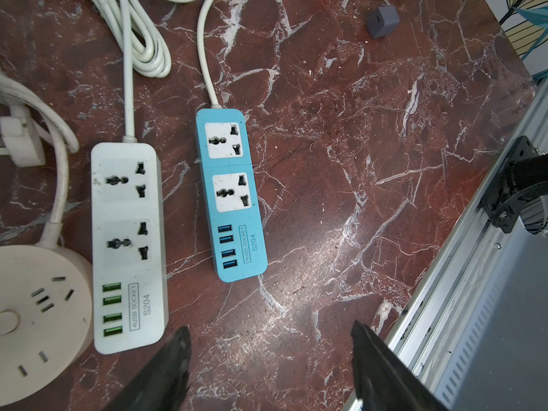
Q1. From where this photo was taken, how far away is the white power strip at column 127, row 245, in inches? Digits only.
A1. 7.4

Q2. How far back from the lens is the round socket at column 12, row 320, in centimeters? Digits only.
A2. 16.0

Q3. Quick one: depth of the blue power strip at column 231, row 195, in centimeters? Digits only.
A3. 22.5

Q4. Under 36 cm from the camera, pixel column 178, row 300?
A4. Yes

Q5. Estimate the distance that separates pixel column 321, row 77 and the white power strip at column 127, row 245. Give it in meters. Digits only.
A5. 0.301

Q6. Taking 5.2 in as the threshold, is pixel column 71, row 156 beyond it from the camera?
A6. Yes

